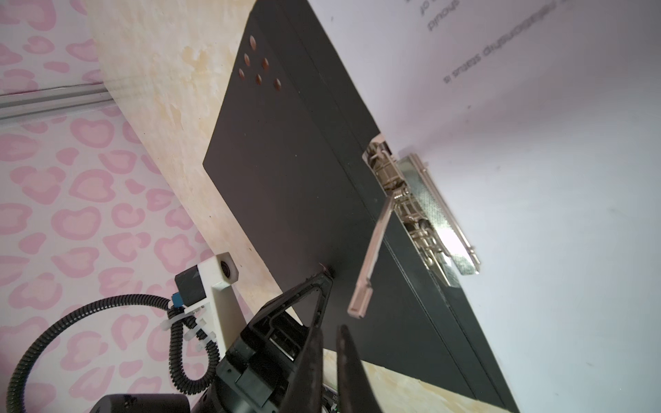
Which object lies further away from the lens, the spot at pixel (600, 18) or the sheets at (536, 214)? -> The more distant is the sheets at (536, 214).
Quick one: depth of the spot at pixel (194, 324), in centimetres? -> Roughly 21.5 centimetres from the viewpoint.
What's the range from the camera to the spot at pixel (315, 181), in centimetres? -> 18.1 centimetres or so.
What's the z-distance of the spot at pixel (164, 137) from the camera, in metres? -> I'd say 0.385 metres.
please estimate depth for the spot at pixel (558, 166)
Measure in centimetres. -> Maybe 8.8 centimetres.
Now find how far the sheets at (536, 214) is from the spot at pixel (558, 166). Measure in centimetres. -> About 2.1 centimetres.
